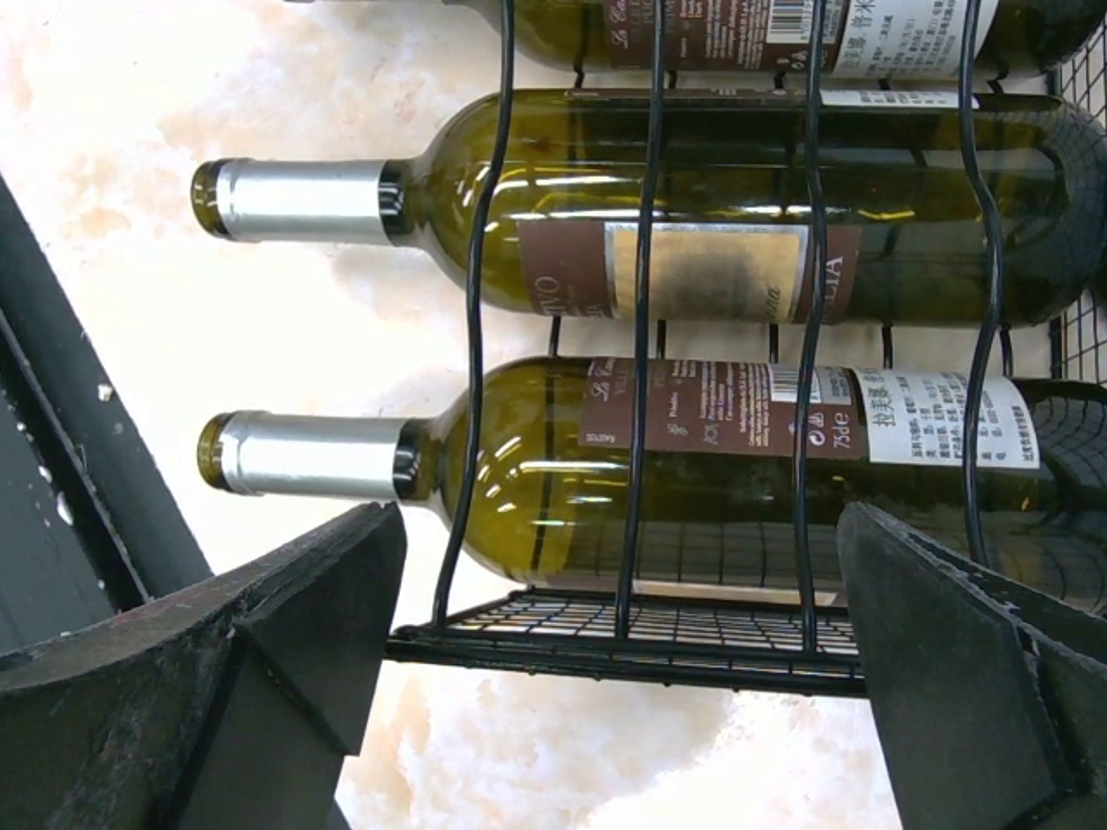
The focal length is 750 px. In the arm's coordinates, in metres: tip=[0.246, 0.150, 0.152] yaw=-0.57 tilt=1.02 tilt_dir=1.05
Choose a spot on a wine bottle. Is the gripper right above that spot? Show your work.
Wine bottle: pixel (905, 229)
Where the gripper would land: (629, 526)
Gap right in the image ~ 0.080 m
Gap up in the image ~ 0.088 m
Image right, in the arm's axes = (cos(yaw), sin(yaw)) = (cos(-0.57), sin(-0.57)) = (0.842, -0.540)
Image up, in the arm's axes = (-sin(yaw), cos(yaw)) = (0.540, 0.842)
Move = gap right * image right + gap up * image up = 0.080 * (0.842, -0.540) + 0.088 * (0.540, 0.842) = (0.115, 0.031) m
Goal = tip + move = (0.246, 0.150) + (0.115, 0.031) = (0.361, 0.181) m
Distance to move = sqrt(0.115**2 + 0.031**2) = 0.119 m
Lined up (within 0.02 m)? 0.119 >= 0.02, so no
